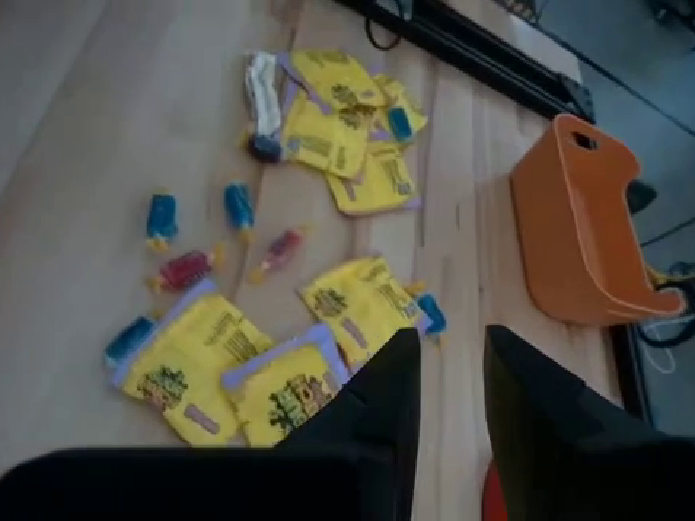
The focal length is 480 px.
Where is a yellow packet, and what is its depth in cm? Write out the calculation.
Location: (204, 339)
Edges: (164, 418), (252, 324)
Size in the image = √((252 - 164)² + (418 - 324)²) = 129 px
Physical size ≈ 7.2 cm
Distance from the camera = focal length · physical size / size in the image = 480 · 7.2 / 129 = 26.8 cm
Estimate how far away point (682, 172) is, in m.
2.942
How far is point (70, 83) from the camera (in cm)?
30.8
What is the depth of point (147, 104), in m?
0.332
